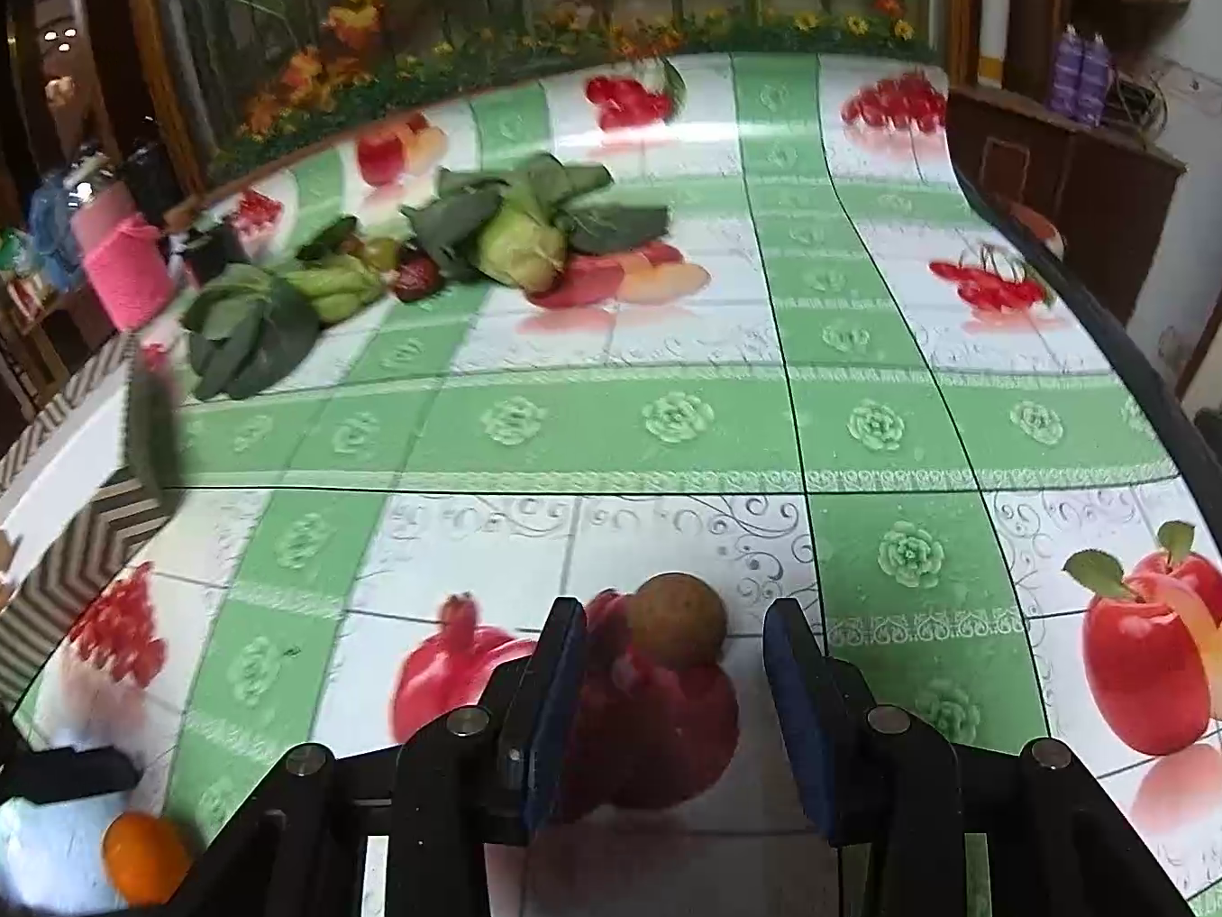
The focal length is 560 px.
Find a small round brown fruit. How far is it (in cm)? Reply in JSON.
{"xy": [673, 613], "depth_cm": 12.0}
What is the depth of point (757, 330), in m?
0.219
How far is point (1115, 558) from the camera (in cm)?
13.3
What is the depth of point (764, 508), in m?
0.161
